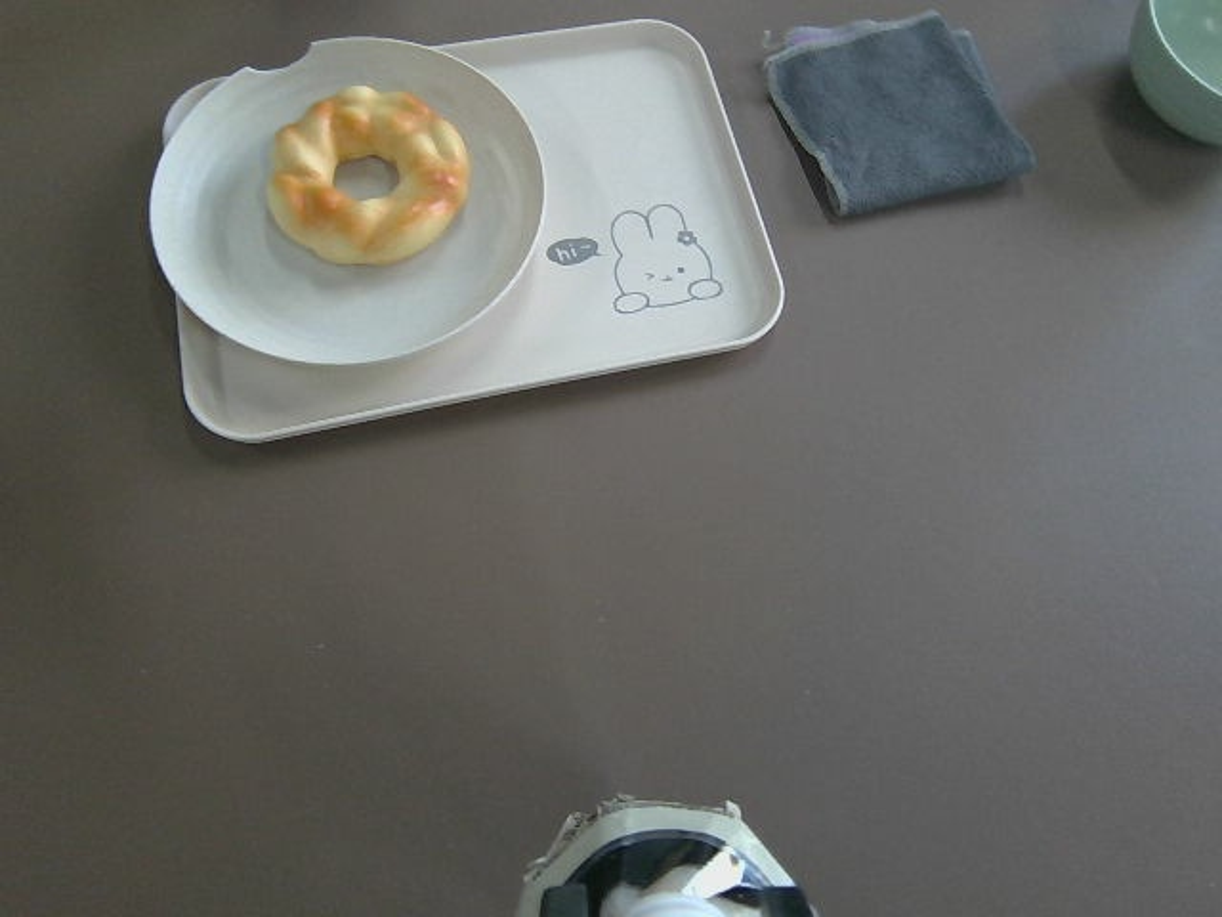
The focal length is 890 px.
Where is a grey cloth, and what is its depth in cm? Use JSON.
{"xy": [888, 104], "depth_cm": 52.2}
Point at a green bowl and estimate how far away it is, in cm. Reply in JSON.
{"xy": [1159, 42], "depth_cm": 49.7}
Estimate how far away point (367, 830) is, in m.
0.38
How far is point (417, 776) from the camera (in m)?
0.39
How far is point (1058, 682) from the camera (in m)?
0.42
